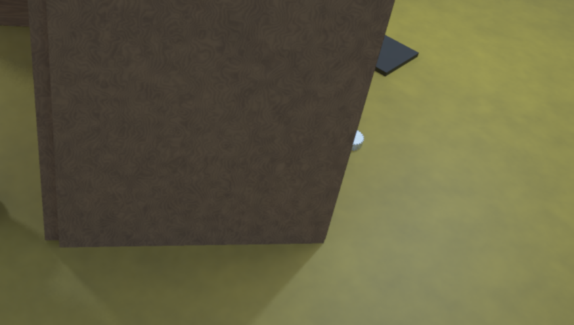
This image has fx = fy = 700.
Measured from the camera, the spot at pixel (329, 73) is 0.639 metres away.
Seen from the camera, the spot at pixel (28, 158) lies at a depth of 0.816 metres.
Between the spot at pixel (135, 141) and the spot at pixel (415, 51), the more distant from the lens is the spot at pixel (415, 51).
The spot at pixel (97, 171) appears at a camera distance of 0.666 metres.
